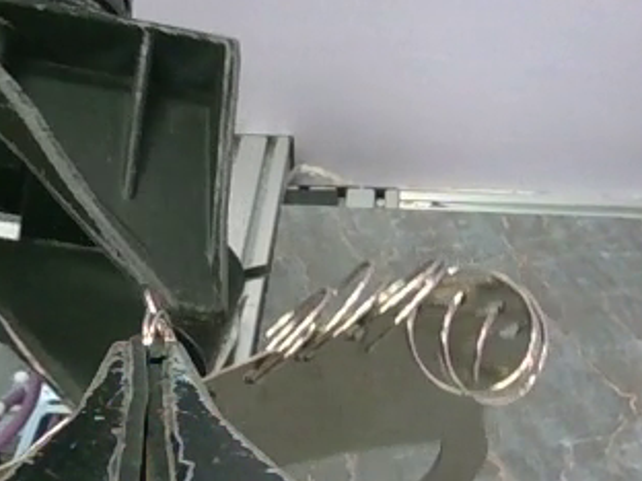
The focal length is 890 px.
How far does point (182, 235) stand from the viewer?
0.656 ft

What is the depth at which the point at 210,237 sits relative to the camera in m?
0.20

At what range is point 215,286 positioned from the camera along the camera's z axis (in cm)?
19.3

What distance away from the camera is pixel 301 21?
2.246 feet

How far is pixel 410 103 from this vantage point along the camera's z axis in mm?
723

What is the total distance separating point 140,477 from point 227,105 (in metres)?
0.15

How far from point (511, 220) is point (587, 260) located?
59 millimetres

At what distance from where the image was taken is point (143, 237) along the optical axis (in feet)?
0.65

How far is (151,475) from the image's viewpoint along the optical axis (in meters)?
0.09

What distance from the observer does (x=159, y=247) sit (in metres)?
0.20

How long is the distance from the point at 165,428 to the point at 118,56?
14.5 cm

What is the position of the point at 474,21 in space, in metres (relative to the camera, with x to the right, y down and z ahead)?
(0.106, -0.158, 0.675)

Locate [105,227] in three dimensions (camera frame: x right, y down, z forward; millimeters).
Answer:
(-49, -3, 196)

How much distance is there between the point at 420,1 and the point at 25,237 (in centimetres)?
47.1

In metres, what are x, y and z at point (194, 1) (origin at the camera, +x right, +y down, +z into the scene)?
(-0.098, -0.183, 0.678)

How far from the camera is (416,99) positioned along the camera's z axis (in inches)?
28.30

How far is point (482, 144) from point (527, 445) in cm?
29.2

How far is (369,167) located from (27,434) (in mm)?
373

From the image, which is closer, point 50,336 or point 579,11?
point 50,336
